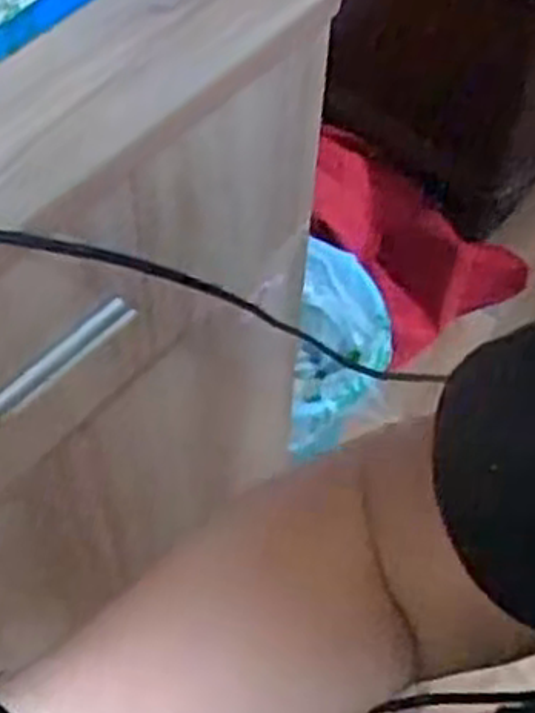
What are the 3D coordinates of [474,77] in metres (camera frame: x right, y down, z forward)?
(0.278, -0.376, 1.441)

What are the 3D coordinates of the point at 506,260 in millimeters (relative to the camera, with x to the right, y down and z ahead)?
(313, -127, 1420)

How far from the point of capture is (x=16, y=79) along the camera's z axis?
0.554m

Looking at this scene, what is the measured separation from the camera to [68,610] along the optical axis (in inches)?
34.37

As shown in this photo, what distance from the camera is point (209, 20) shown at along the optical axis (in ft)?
1.978

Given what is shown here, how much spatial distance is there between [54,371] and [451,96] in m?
0.980

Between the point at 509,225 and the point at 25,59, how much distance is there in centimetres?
121.8

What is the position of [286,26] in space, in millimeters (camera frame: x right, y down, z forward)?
(11, -189, 610)

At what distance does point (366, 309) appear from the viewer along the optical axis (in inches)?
49.07

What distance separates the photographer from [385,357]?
4.103ft

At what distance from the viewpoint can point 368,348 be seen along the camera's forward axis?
49.12 inches

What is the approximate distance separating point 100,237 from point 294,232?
0.762 ft

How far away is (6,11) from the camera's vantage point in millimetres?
550

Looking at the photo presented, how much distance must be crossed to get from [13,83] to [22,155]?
4.1cm

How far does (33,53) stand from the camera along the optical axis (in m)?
0.563

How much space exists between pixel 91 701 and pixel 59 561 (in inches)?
21.24

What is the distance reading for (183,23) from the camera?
0.600 meters

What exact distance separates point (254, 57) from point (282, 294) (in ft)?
0.860
